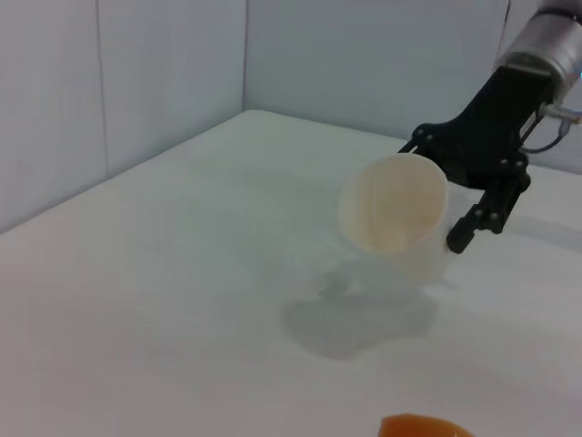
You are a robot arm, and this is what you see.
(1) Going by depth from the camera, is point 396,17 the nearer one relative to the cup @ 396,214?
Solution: no
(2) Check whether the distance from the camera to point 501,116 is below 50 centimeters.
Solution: yes
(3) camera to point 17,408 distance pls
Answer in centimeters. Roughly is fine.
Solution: Roughly 32 centimeters.
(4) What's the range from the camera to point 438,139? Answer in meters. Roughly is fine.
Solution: Somewhere near 0.39 meters.
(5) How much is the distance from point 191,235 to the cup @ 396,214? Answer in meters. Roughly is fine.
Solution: It comes to 0.22 meters.
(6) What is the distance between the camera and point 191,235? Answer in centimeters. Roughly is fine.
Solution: It's 52 centimeters away.
